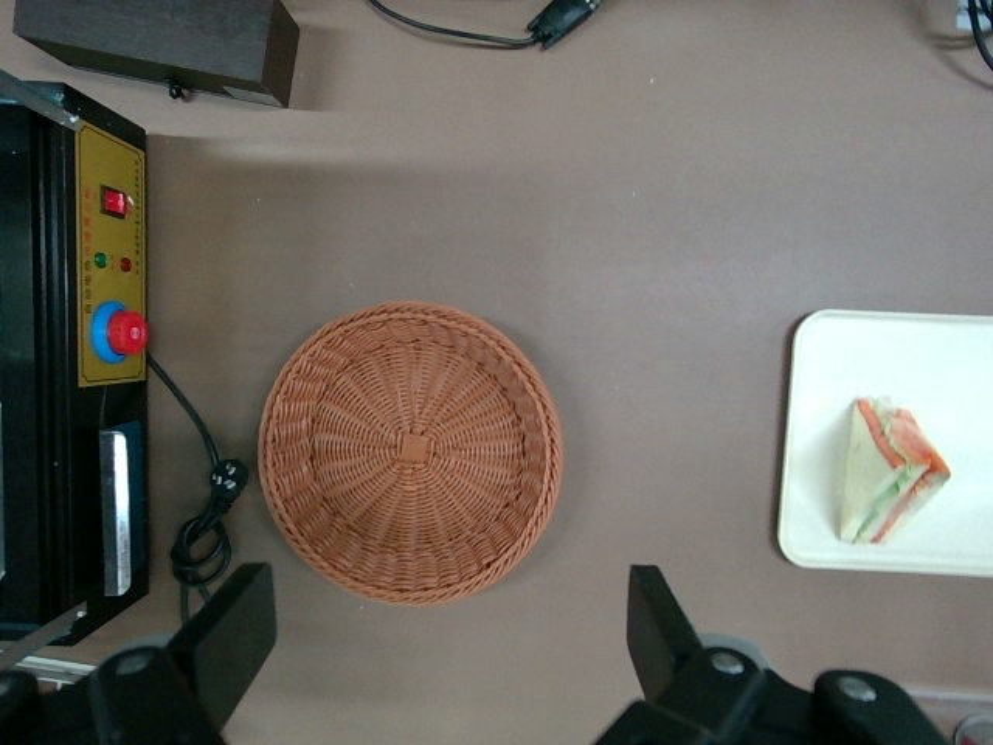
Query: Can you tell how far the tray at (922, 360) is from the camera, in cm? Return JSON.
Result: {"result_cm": 60.9}
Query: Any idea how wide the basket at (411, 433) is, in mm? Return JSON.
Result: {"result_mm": 288}
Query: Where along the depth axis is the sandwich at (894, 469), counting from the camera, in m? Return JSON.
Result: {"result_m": 0.525}
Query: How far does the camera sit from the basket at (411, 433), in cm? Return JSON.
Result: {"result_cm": 61.0}
